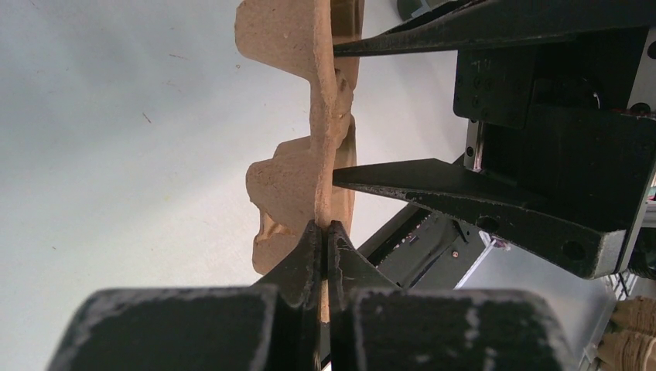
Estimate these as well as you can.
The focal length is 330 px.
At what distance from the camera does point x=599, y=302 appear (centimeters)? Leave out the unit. 75.7
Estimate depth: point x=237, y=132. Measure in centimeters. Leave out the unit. 34.1
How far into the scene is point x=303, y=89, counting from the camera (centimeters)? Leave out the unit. 38.4
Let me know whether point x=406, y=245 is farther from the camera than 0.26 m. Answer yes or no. yes
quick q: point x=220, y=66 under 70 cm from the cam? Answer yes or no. yes
